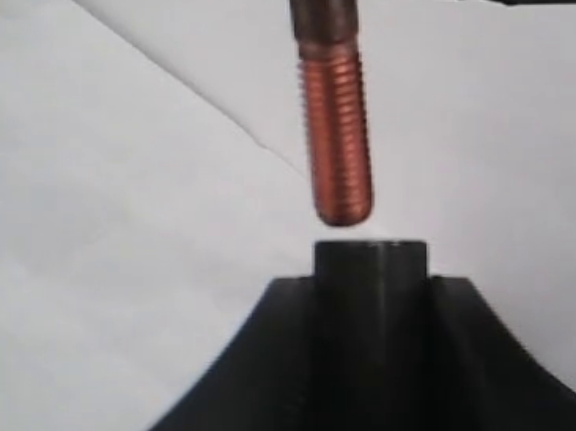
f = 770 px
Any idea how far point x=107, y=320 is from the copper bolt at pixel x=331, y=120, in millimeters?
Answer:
468
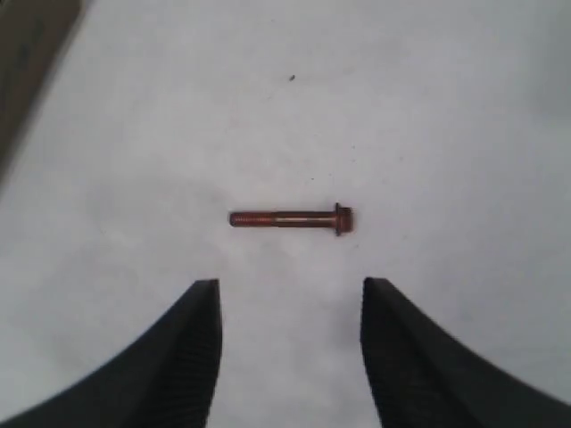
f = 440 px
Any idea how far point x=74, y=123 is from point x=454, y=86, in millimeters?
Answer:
253
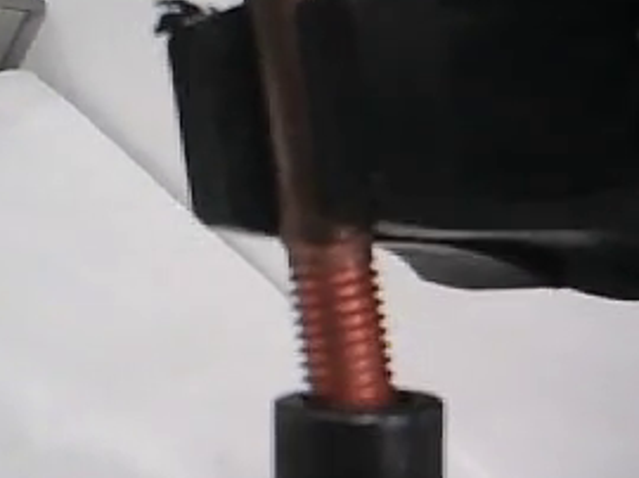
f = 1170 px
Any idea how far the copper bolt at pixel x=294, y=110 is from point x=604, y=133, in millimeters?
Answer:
43
